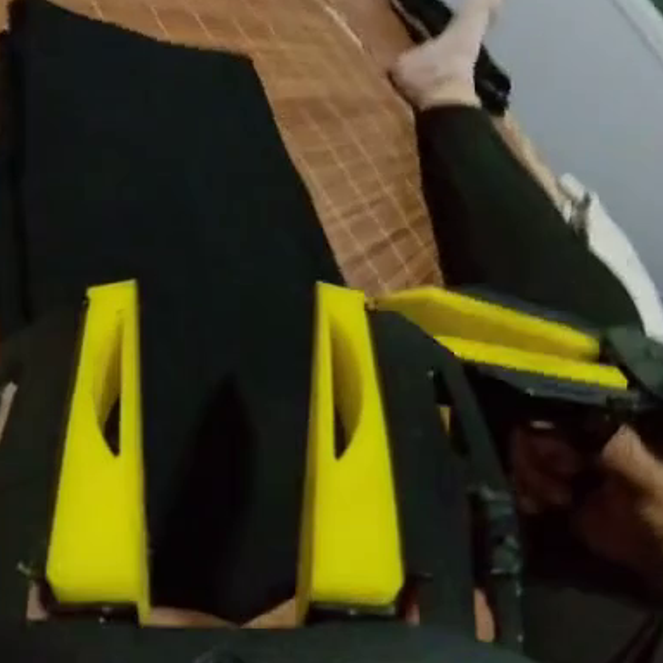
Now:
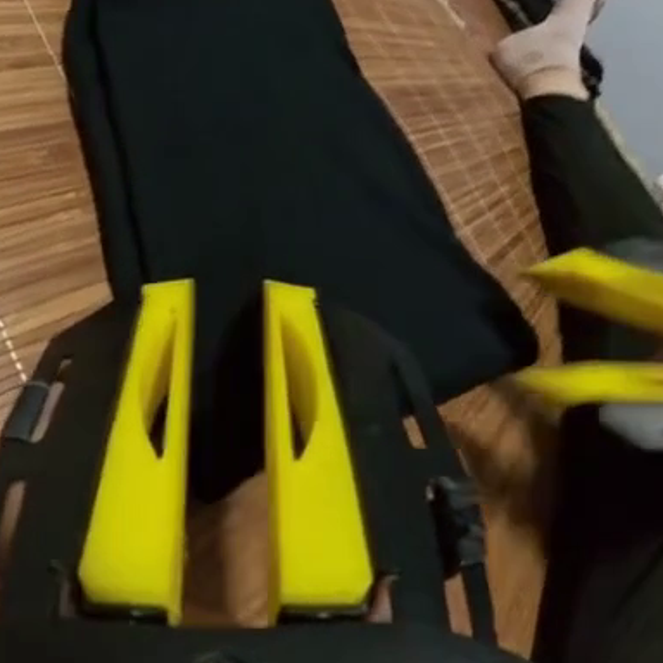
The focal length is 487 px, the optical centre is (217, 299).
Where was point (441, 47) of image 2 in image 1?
[333, 63]
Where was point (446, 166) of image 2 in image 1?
[326, 167]
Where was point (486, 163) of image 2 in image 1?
[370, 165]
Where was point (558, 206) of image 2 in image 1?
[446, 203]
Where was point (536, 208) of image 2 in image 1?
[424, 205]
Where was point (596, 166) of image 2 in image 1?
[482, 164]
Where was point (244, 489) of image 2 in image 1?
hidden
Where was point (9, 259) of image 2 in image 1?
out of view
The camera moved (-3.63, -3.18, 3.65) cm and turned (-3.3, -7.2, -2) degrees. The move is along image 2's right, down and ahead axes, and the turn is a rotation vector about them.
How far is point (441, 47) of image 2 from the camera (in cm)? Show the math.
In image 1: (333, 63)
Lens distortion: too large to triangulate
Depth by eye ≈ 51.1 cm
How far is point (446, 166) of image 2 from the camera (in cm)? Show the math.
In image 1: (326, 167)
Lens distortion: too large to triangulate
Depth by eye ≈ 38.6 cm
